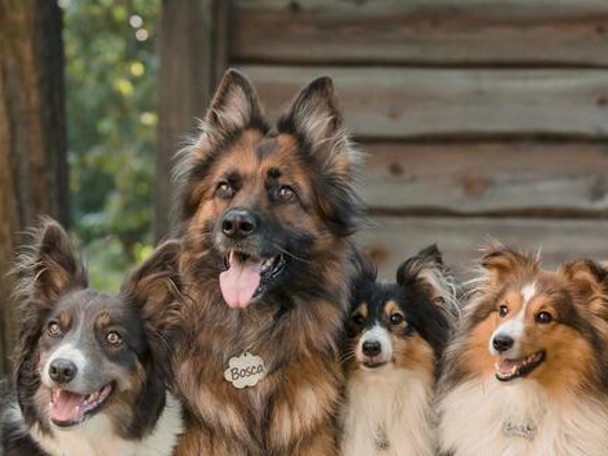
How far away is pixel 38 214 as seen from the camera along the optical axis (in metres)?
8.05

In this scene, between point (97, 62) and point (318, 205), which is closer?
point (318, 205)

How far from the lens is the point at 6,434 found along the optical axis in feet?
17.7

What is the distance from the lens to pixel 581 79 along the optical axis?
8717 mm

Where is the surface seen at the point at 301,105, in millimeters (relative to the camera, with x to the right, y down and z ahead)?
(-8, -474, 5460)

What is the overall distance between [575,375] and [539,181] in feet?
11.6

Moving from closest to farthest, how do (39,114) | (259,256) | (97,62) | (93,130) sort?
(259,256), (39,114), (97,62), (93,130)

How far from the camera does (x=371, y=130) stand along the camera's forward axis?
343 inches

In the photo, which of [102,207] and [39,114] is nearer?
[39,114]

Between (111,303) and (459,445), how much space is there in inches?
56.6

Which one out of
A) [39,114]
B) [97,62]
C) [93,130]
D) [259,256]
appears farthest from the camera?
[93,130]

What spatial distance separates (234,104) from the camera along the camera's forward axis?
5.54 metres

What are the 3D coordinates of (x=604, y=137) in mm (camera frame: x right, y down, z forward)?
(1855, -558, 8708)

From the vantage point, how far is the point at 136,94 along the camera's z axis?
15.8 metres

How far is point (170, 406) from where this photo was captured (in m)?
5.37

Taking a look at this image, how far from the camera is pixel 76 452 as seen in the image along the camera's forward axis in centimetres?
510

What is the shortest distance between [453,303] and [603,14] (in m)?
3.60

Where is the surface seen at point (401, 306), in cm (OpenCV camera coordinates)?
(38, 31, 555)

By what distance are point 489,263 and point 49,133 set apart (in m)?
3.39

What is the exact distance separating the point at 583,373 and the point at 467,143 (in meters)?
3.61

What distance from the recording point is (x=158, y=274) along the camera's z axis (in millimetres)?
5336

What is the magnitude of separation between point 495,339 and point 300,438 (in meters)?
0.85

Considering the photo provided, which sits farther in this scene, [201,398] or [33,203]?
[33,203]
